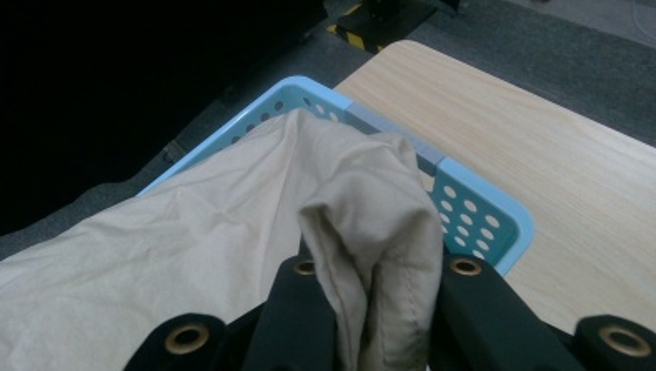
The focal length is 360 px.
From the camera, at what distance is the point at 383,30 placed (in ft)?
4.761

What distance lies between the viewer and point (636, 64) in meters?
1.161

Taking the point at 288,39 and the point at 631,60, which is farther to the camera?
the point at 288,39

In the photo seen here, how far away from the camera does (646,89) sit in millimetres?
1104

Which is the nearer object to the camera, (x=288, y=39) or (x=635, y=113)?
(x=635, y=113)

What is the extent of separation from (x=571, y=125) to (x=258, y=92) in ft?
4.169

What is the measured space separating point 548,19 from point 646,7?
12.56 inches

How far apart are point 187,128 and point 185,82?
0.420 metres

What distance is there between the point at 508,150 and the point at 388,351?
0.936ft

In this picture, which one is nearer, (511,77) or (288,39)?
(511,77)

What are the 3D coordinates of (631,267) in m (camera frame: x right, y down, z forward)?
(0.206, 0.055, 0.241)

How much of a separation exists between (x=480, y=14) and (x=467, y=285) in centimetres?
165.2

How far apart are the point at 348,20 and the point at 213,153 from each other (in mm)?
1439

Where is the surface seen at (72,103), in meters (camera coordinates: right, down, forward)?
(-0.590, -0.189, 0.833)

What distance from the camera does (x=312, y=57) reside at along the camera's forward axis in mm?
1490

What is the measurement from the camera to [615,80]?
45.01 inches

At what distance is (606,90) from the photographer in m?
1.129

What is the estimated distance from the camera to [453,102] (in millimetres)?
349

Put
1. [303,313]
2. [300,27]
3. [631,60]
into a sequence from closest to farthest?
[303,313] → [631,60] → [300,27]

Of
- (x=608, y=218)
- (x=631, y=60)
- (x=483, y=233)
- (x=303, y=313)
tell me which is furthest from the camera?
(x=631, y=60)

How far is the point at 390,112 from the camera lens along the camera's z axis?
359 millimetres

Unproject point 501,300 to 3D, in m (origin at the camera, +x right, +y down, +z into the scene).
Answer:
(0.031, 0.020, 0.064)

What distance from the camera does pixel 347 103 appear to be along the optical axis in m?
0.262
